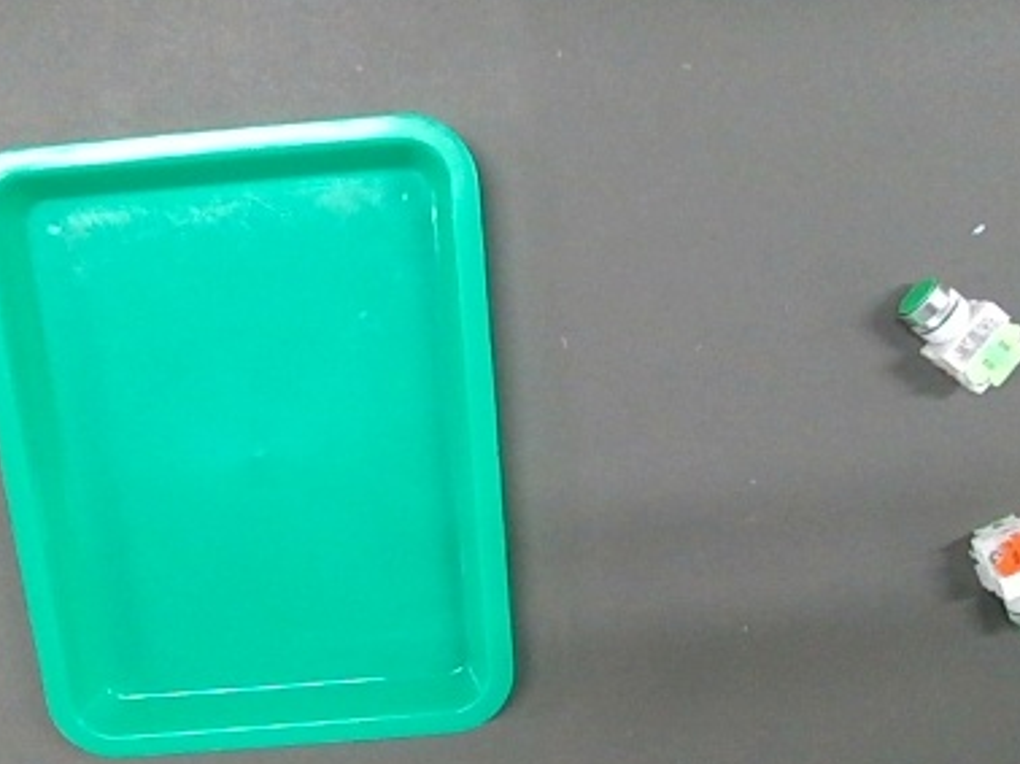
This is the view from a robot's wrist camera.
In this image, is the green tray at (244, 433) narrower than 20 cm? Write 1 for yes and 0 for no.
0
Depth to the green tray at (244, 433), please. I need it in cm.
57.7 cm
